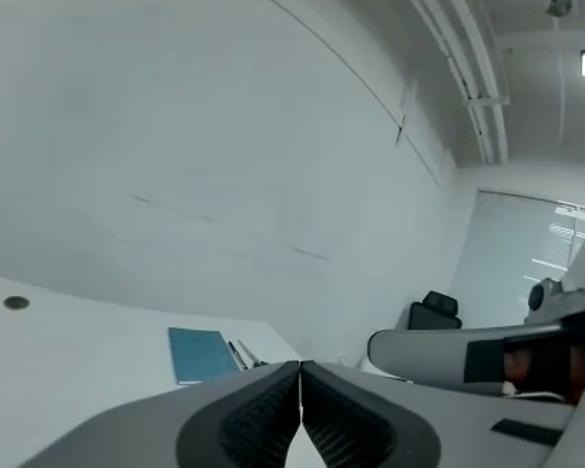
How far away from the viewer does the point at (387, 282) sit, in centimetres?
164.5 centimetres
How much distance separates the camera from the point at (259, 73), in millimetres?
821 millimetres
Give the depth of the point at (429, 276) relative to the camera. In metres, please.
2.121 metres
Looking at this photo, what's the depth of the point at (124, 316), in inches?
19.2 inches
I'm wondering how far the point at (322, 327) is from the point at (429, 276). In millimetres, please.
1576 millimetres
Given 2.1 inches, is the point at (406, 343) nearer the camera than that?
no
